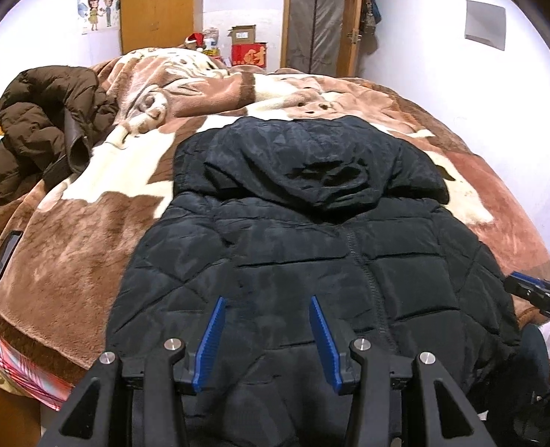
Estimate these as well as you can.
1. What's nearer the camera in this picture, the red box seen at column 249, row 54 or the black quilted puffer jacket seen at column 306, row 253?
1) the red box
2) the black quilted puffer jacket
2
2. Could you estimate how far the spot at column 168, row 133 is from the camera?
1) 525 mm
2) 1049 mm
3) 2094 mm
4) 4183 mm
1
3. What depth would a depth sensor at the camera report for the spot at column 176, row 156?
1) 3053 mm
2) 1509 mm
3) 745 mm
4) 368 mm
4
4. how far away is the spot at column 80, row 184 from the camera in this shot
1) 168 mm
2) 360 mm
2
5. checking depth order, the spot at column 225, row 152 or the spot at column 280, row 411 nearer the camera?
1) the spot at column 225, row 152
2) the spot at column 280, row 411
2
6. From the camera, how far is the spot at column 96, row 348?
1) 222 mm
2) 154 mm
2
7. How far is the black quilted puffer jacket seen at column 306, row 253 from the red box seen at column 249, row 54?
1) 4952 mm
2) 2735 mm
2
